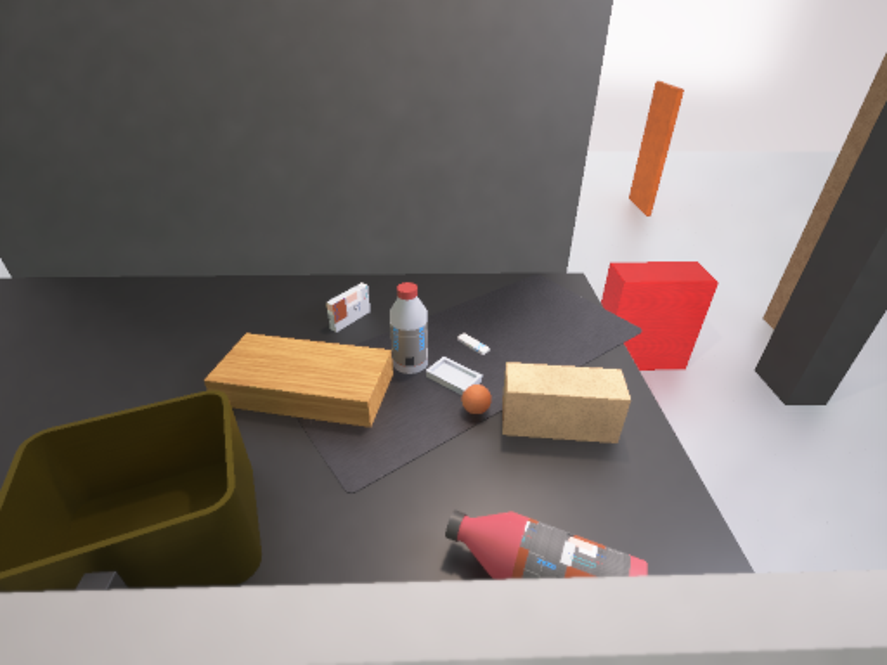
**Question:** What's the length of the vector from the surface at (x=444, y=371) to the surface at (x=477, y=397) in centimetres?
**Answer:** 11.2

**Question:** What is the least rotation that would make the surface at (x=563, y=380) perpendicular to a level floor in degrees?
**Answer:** 90

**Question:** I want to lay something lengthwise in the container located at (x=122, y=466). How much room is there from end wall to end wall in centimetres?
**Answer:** 19.0

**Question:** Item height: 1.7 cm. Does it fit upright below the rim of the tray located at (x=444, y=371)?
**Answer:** no

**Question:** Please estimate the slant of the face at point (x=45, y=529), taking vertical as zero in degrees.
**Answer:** 0

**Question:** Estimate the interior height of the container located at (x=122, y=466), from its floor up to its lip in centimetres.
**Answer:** 11.5

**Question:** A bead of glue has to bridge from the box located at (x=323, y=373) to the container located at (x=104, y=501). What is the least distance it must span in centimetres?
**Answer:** 8.4

